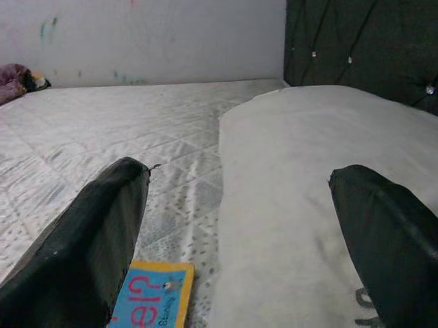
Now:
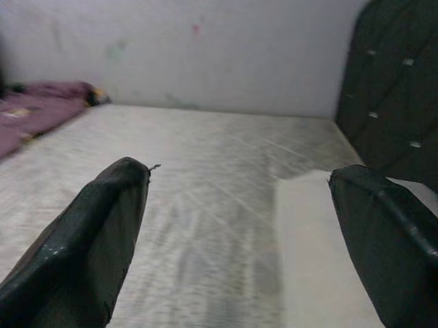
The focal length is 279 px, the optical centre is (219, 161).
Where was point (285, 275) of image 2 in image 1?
[224, 178]
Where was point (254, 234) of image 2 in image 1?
[199, 163]
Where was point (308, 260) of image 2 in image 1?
[241, 148]
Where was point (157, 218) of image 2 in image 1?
[93, 163]
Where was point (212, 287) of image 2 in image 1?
[150, 207]
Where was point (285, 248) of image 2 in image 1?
[224, 158]
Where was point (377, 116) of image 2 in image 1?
[315, 53]
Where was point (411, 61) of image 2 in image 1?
out of view
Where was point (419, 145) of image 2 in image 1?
[351, 60]
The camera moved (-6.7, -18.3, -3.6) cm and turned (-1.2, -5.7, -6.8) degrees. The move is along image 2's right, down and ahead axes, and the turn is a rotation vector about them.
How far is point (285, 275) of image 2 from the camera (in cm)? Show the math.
Same point in image 1: (224, 178)
Lens distortion: small
Without the rotation = (224, 178) rotated by (1.2, 5.7, 6.8) degrees = (250, 174)
Disparity in y = 174 − 275 = -101 px
Pixels from centre = 174 − 161 = 13 px
Depth = (focal length × move down − pixels from centre × move ahead) / disparity = (279 × (-18.3) − 13 × (-3.6)) / (-101) = (-5105.7 − (-46.8)) / (-101) = -5058.9 / (-101) = 50.1 cm
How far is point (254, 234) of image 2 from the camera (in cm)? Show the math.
Same point in image 1: (199, 163)
Lens distortion: small
Without the rotation = (199, 163) rotated by (1.2, 5.7, 6.8) degrees = (227, 156)
Disparity in y = 156 − 234 = -78 px
Pixels from centre = 156 − 161 = -5 px
Depth = (focal length × move down − pixels from centre × move ahead) / disparity = (279 × (-18.3) − (-5) × (-3.6)) / (-78) = (-5105.7 − 18) / (-78) = -5123.7 / (-78) = 65.7 cm
